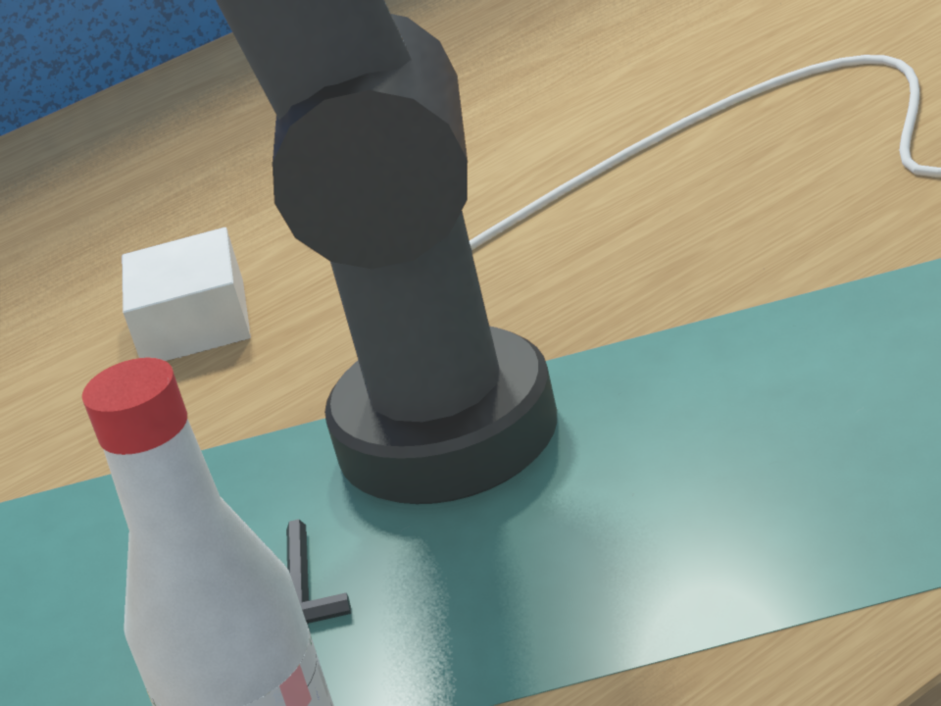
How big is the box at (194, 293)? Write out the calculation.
Real size ≈ 7.2 cm
Edge pixels: (123, 313), (242, 281)
Size in the image = √((242 − 123)² + (313 − 281)²) = 123 px
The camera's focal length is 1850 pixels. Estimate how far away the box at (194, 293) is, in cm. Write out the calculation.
Distance from the camera = focal length × real size / size in the image = 1850 × 7.2 / 123 = 108.3 cm
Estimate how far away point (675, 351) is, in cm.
96.5
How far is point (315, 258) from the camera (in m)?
1.135
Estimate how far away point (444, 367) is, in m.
0.880
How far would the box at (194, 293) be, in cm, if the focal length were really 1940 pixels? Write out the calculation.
Distance from the camera = focal length × real size / size in the image = 1940 × 7.2 / 123 = 113.6 cm
